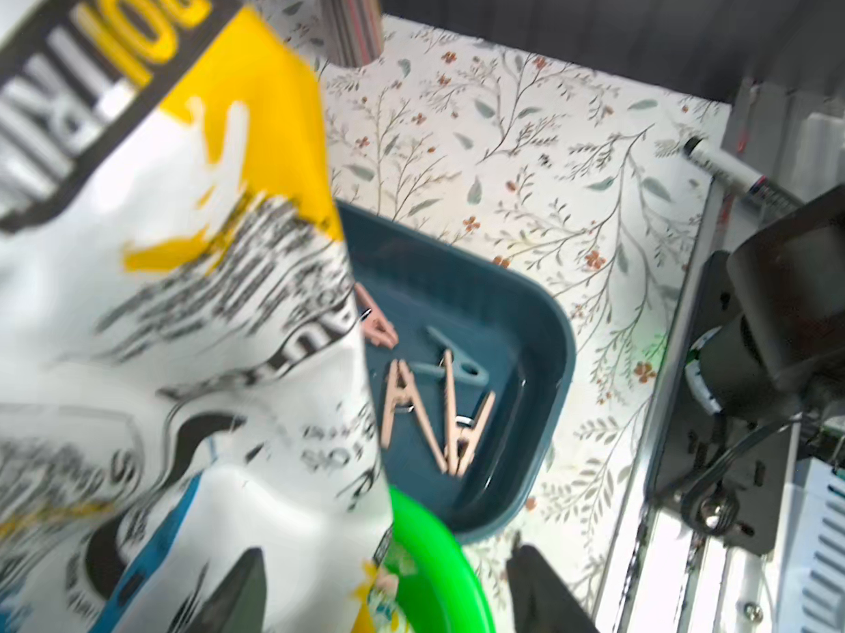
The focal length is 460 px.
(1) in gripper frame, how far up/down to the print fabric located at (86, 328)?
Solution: 45mm up
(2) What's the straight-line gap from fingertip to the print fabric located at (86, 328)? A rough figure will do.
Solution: 75mm
